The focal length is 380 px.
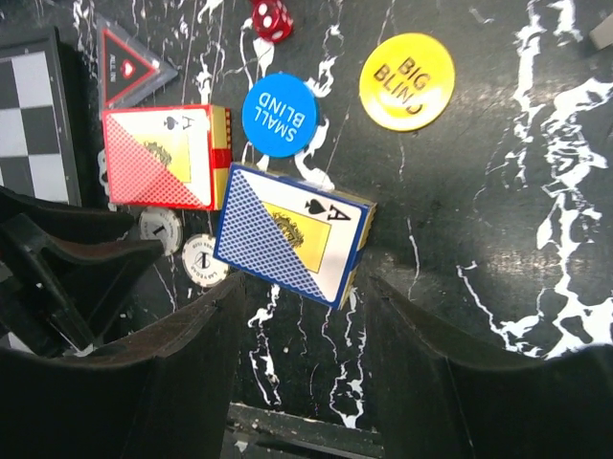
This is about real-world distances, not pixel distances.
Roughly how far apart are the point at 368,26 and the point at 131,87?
166mm

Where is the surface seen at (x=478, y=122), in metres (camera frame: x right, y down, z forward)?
(0.091, -0.059, 0.198)

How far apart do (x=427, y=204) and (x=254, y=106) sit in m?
0.121

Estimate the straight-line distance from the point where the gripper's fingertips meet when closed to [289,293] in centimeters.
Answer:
11.1

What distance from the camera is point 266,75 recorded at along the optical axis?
0.234m

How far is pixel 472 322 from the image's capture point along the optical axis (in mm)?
218

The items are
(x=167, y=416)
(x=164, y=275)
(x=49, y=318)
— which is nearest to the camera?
(x=167, y=416)

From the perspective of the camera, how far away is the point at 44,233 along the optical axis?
0.165 meters

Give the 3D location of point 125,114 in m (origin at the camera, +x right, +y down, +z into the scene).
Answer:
(-0.122, -0.080, 0.252)

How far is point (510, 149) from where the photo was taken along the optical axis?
195 mm

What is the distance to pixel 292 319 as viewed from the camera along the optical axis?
0.856 ft

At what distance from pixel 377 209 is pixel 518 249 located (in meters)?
0.079

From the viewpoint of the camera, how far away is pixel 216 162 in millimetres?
237

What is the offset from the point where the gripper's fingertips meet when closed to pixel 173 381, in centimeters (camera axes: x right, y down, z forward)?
(-2.4, 0.9, -7.7)

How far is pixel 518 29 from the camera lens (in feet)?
0.602

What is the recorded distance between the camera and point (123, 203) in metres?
0.268

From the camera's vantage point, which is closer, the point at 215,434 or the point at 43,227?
the point at 215,434

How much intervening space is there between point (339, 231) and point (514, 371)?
0.567 ft

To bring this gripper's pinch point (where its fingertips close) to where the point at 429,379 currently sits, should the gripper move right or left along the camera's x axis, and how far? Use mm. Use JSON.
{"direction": "right", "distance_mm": 25}

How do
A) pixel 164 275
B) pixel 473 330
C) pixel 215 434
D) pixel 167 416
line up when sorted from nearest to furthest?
pixel 167 416 < pixel 215 434 < pixel 473 330 < pixel 164 275

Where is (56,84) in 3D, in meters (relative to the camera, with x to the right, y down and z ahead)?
(-0.181, -0.108, 0.268)

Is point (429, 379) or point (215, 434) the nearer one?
point (429, 379)

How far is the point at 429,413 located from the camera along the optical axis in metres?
0.071

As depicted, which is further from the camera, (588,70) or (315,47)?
(315,47)

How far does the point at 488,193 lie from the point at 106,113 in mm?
251

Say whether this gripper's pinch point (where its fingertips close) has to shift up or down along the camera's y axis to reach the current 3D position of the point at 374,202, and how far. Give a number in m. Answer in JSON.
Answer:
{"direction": "up", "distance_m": 0.038}

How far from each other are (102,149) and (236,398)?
222mm
